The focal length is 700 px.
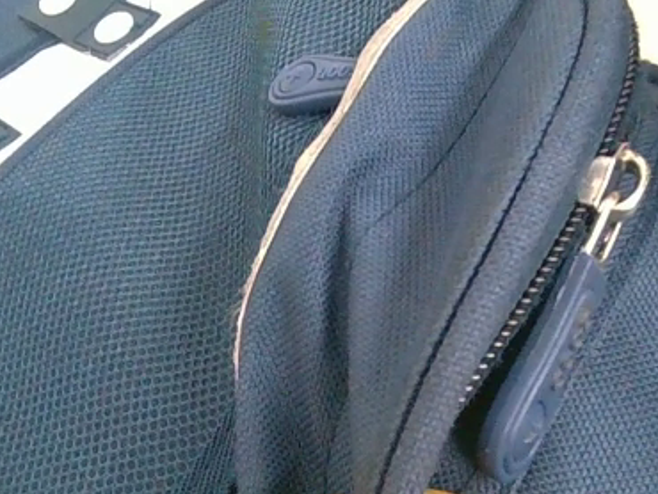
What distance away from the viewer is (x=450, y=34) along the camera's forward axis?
131 millimetres

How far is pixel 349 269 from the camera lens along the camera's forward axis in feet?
0.367

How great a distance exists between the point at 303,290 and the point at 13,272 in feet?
0.273

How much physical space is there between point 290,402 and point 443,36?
0.073m

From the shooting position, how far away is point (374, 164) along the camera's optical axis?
4.82 inches

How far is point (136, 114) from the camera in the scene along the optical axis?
185 mm

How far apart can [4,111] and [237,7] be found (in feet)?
0.321

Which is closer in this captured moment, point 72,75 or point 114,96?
point 114,96

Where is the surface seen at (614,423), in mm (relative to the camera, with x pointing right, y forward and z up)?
(47, 110, -29)

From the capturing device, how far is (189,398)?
5.61 inches

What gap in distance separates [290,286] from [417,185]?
28 mm

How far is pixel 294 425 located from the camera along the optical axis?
111 mm

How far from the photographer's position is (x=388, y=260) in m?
0.109

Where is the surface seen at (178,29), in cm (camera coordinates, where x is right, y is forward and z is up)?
(-4.2, 19.9, 6.1)

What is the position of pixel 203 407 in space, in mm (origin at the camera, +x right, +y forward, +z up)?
(-25, 141, -33)

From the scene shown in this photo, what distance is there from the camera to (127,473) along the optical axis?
0.137 metres

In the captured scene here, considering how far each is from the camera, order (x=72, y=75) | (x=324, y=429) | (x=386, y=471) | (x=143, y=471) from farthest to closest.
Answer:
(x=72, y=75)
(x=143, y=471)
(x=324, y=429)
(x=386, y=471)

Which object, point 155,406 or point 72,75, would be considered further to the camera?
point 72,75

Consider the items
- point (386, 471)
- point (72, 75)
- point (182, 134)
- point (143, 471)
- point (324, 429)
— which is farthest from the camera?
point (72, 75)

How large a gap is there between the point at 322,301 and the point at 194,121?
8.8cm

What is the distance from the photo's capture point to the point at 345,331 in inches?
4.29

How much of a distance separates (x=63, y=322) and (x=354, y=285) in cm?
7.7

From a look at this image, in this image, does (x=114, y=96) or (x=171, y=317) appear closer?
(x=171, y=317)
